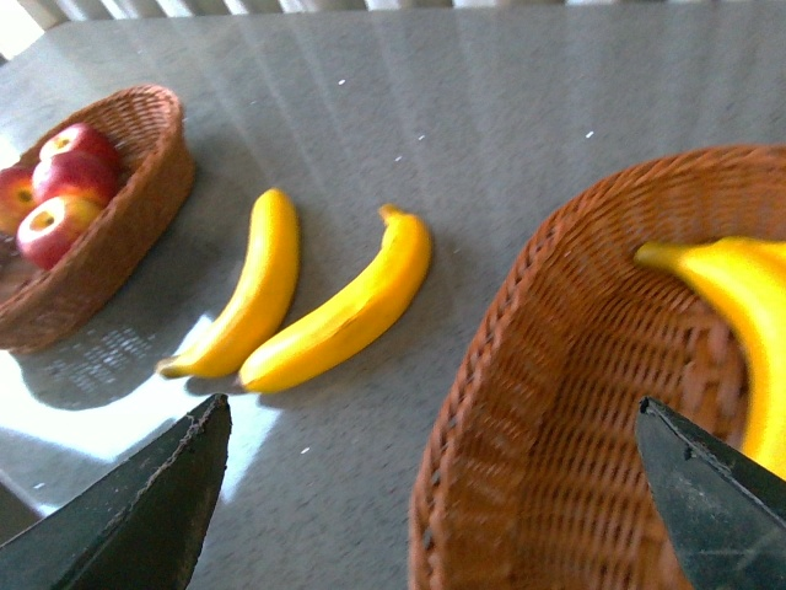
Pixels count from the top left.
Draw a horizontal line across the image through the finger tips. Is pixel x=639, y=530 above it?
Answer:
No.
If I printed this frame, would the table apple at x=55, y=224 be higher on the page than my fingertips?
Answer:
Yes.
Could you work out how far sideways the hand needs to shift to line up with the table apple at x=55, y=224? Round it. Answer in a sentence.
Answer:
To line the gripper up with the table apple at x=55, y=224, it needs to move 30 centimetres to the left.
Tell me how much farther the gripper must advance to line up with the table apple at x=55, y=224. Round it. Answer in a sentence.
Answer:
To be level with the table apple at x=55, y=224, the gripper must still advance 32 centimetres.
